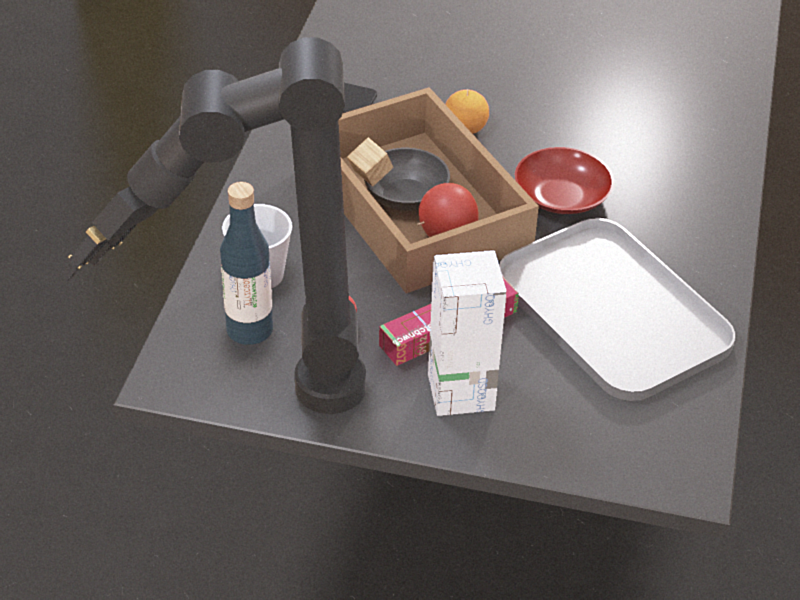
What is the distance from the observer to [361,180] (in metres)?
2.188

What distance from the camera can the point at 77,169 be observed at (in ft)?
11.162

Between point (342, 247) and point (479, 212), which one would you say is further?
point (479, 212)

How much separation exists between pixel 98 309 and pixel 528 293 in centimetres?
131.4

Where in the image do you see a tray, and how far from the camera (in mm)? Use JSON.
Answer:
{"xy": [617, 309], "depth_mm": 2007}

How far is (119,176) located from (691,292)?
1720 millimetres

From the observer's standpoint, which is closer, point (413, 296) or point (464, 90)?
point (413, 296)

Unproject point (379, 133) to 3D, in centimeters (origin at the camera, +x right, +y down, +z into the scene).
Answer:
(-3.0, -24.3, 222.7)

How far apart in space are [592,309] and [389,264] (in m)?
0.276

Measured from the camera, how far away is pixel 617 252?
2088 mm

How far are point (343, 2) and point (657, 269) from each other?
0.780 meters

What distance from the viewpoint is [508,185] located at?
208.0 cm

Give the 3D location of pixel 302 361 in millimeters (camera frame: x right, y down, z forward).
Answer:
(-120, 76, 1883)

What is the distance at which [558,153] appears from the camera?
2.208 m

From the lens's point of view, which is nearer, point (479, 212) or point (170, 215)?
point (479, 212)

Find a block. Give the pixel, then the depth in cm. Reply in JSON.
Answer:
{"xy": [370, 162], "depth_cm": 209.2}

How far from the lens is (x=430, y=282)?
203.5cm

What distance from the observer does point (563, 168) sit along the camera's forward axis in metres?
2.208

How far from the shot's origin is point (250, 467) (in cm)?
279.5
